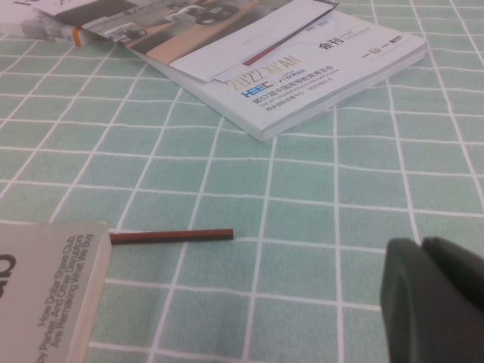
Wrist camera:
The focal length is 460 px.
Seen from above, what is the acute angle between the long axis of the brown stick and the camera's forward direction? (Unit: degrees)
around 89 deg
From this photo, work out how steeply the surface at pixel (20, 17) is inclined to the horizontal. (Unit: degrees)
around 6 deg
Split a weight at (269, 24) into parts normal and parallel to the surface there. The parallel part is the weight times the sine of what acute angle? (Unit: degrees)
around 2 deg
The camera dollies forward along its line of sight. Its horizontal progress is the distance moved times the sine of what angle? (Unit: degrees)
around 49 deg
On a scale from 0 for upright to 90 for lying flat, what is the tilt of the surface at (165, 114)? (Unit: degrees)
around 90 deg
